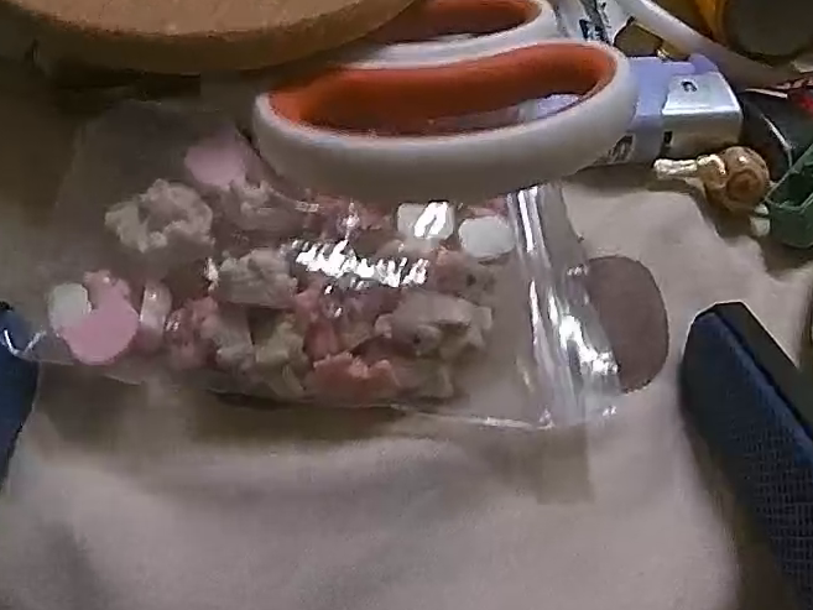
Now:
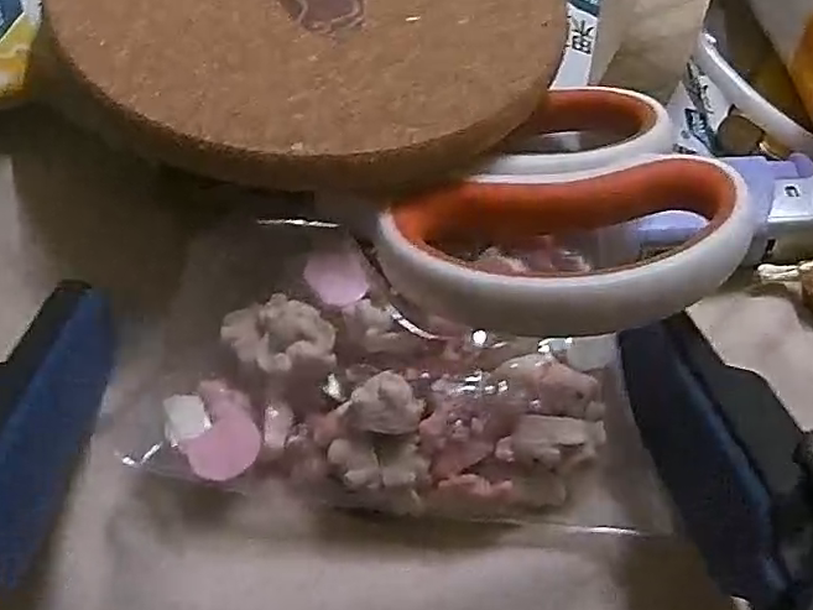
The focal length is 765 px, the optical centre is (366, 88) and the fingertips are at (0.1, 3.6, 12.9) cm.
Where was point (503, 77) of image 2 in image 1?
out of view
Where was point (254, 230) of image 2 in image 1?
[139, 122]
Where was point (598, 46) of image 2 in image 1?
out of view
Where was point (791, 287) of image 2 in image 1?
[691, 182]
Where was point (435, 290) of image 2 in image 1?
[306, 158]
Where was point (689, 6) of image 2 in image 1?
out of view
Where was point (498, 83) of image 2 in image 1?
out of view
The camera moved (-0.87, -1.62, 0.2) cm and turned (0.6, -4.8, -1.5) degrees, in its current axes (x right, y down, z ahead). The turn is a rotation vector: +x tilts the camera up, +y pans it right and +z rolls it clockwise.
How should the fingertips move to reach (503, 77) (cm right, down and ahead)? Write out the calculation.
Match in image 1: out of view, so can't triangulate
Depth by eye ≈ 12.0 cm
Right of the camera = (x - centre x) * depth / focal length = (503 - 366) * 12.0 / 765 = 2.1 cm
Down from the camera = (y - centre y) * depth / focal length = (77 - 88) * 12.0 / 765 = -0.2 cm
From the fingertips = (right, down, depth) - fingertips = (2.1, -0.2, 12.0) - (0.1, 3.6, 12.9) = (2.0, -3.8, -0.9) cm
Would closing now pinch that exact spot? no
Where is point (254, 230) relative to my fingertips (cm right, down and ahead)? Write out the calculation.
Match in image 1: (139, 122)
Lens distortion: small
With the camera's turn undone = (139, 122) rotated by (-0.6, 4.8, 1.5) degrees = (206, 124)
Disparity in y = 124 - 230 = -106 px
Pixels from centre = 124 - 88 = 36 px
Depth = (focal length * move down - pixels from centre * move ahead) / disparity = (765 * (-1.62) - 36 * 0.2) / (-106) = (-1239.3 - 7.2) / (-106) = -1246.5 / (-106) = 11.8 cm
Right of the camera = (x - centre x) * depth / focal length = (254 - 366) * 11.8 / 765 = -1.7 cm
Down from the camera = (y - centre y) * depth / focal length = (230 - 88) * 11.8 / 765 = 2.2 cm
From the fingertips = (right, down, depth) - fingertips = (-1.7, 2.2, 11.8) - (0.1, 3.6, 12.9) = (-1.8, -1.4, -1.1) cm
Would closing now pinch that exact spot? maybe
